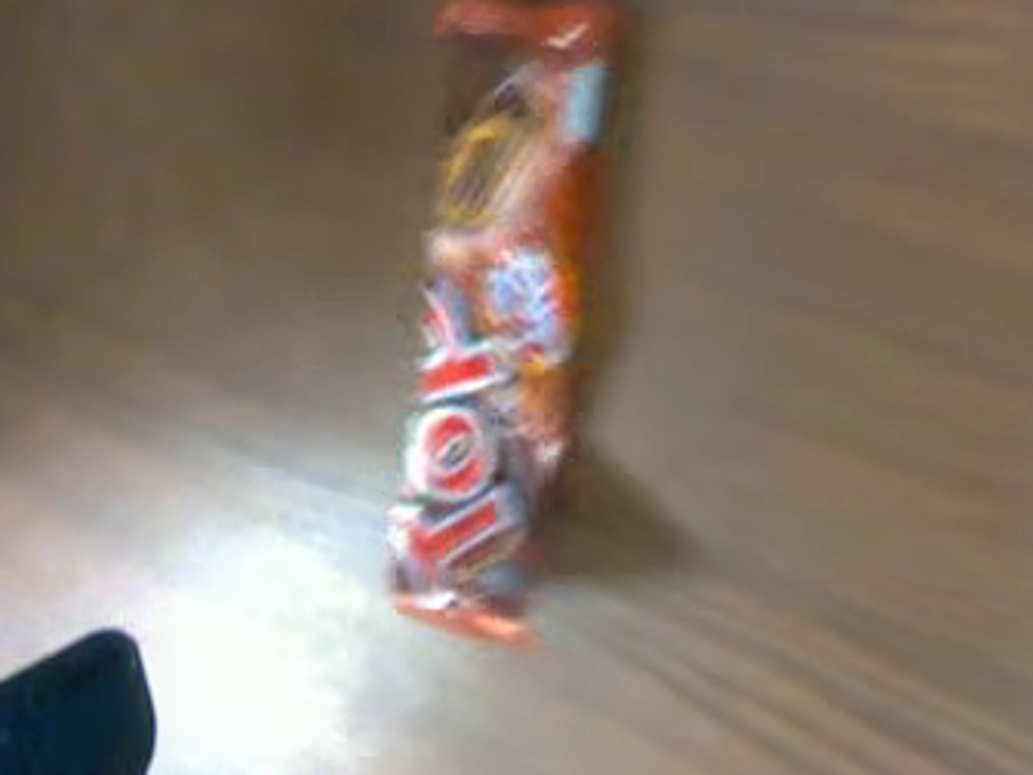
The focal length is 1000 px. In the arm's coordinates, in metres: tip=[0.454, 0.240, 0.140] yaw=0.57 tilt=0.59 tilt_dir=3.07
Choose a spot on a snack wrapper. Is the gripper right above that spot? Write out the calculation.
Snack wrapper: pixel (490, 435)
Spot straight below the gripper: (952, 424)
Error right in the picture ≈ -0.110 m
Error up in the picture ≈ -0.009 m
Picture right, in the arm's axes = (cos(yaw), sin(yaw)) = (cos(0.57), sin(0.57)) = (0.842, 0.540)
Picture up, in the arm's axes = (-sin(yaw), cos(yaw)) = (-0.540, 0.842)
Move = error right · picture right + error up · picture up = -0.110 · (0.842, 0.540) + (-0.009) · (-0.540, 0.842) = (-0.088, -0.067) m
Goal = tip + move = (0.454, 0.240) + (-0.088, -0.067) = (0.366, 0.173) m
Length of the move = √((-0.088)² + (-0.067)²) = 0.111 m
Lined up (within 0.02 m)? 0.111 ≥ 0.02, so no
